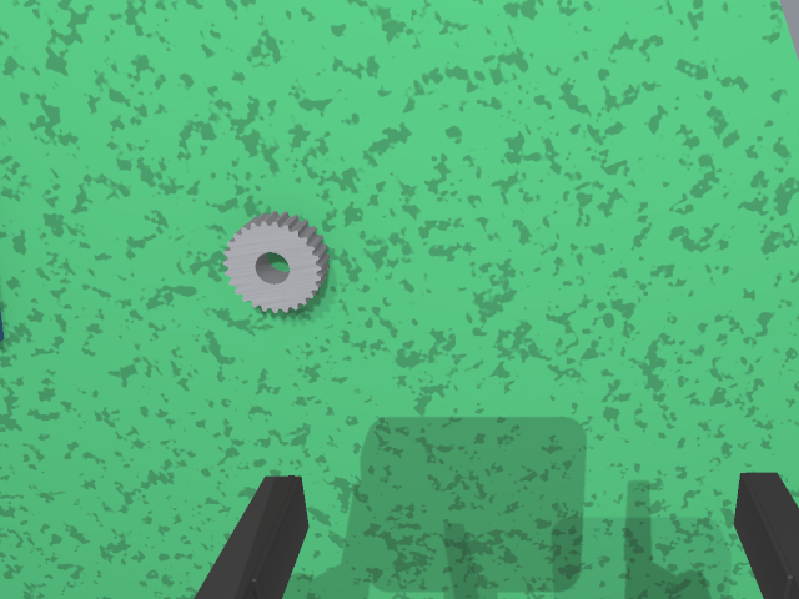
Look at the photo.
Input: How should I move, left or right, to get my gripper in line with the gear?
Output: left
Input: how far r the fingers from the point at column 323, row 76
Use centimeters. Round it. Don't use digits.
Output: fifteen centimetres
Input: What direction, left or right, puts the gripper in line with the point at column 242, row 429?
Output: left
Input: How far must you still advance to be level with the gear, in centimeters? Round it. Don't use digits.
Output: eleven centimetres
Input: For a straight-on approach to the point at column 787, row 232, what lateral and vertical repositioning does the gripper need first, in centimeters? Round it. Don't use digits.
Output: right nine centimetres, then up one centimetre
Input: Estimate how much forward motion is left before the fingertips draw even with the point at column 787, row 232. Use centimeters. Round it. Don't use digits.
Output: twelve centimetres
